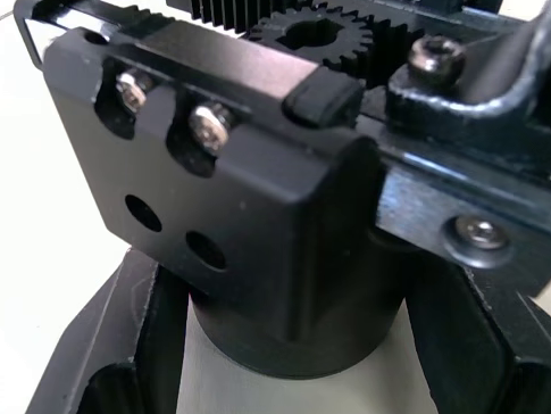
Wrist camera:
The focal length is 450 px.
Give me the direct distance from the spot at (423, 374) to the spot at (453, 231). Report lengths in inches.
In the real scene, the spot at (423, 374) and the spot at (453, 231) are separated by 2.1 in, point to point.
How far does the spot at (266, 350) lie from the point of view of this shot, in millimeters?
The distance between the lens and the spot at (266, 350) is 78 mm.
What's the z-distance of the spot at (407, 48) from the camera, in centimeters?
The depth of the spot at (407, 48) is 6.2 cm.
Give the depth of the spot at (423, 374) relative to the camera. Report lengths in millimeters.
The range from the camera to the spot at (423, 374) is 91 mm.
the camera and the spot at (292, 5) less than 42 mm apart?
no
